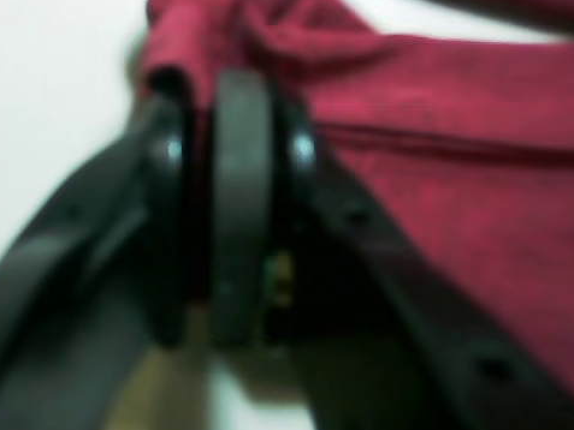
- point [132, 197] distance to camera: 8.9 centimeters.
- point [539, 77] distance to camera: 13.6 centimeters.
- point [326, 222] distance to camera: 8.7 centimeters.
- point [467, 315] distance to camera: 7.4 centimeters.
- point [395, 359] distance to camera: 7.2 centimeters.
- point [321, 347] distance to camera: 9.3 centimeters.
